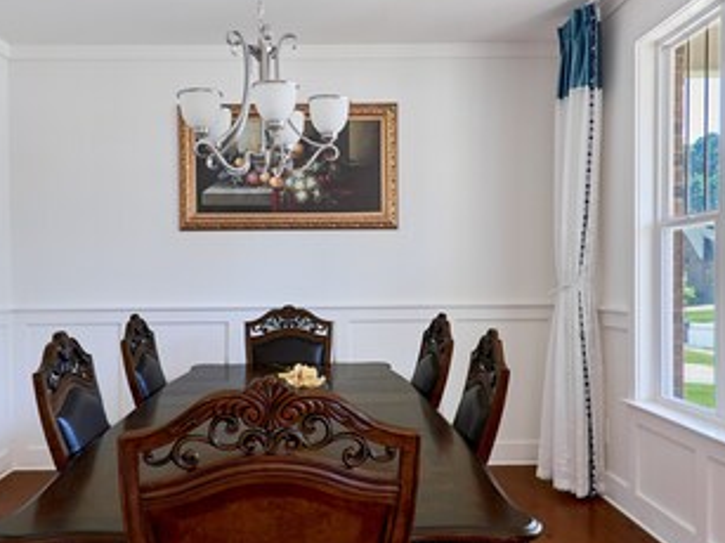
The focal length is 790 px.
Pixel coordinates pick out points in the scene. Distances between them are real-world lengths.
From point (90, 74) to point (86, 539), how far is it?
168 inches

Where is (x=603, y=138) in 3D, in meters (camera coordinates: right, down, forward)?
(1.38, -0.76, 4.39)

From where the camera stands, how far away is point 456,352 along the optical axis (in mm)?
5224

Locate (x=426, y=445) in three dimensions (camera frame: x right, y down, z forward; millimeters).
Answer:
(189, 503, 2261)

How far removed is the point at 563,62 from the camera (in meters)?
4.65

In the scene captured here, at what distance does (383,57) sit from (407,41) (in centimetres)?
19

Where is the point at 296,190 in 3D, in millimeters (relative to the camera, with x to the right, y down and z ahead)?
(-416, -527, 5141)

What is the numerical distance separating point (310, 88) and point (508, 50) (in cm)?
132

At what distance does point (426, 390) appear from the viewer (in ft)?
10.3

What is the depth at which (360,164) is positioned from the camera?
5126 millimetres

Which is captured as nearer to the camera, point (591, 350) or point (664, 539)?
point (664, 539)

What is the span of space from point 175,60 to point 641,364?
3444mm

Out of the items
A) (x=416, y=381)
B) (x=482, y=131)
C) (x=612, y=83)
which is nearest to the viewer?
(x=416, y=381)

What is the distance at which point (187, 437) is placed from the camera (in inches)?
52.4

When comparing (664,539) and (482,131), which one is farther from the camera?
(482,131)

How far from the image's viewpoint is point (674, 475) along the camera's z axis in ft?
11.4

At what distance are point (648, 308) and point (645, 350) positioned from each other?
0.22m

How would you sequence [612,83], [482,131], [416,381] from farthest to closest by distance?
[482,131] → [612,83] → [416,381]

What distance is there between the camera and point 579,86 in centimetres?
440

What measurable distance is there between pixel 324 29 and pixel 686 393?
2969mm

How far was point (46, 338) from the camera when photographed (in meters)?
5.18

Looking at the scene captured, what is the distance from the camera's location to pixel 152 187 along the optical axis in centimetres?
519

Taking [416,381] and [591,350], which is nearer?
[416,381]
